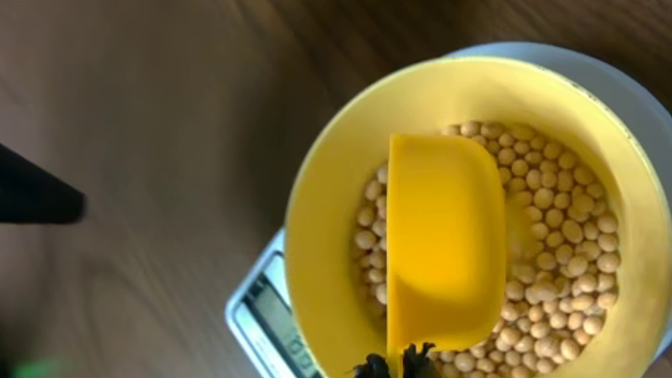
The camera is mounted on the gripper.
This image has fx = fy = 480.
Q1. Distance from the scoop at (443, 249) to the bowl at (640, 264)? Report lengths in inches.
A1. Around 2.5 inches.

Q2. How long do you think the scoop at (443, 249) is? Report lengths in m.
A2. 0.057 meters or so.

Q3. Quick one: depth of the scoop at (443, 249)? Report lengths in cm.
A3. The scoop at (443, 249) sits about 12.0 centimeters away.

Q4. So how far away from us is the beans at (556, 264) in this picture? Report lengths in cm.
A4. 16.1 centimeters, roughly.

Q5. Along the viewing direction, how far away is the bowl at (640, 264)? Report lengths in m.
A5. Maybe 0.141 meters.

